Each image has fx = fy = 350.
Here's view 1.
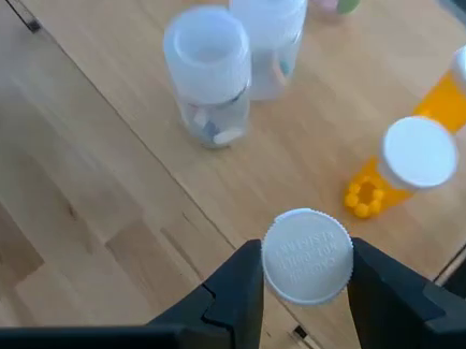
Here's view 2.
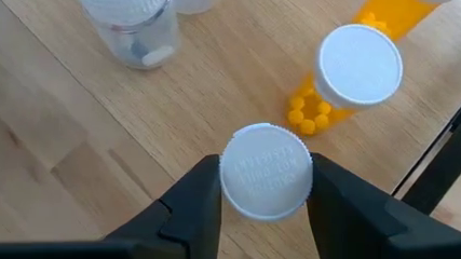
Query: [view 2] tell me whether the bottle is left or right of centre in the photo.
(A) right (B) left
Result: A
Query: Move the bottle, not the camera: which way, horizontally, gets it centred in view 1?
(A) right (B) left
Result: B
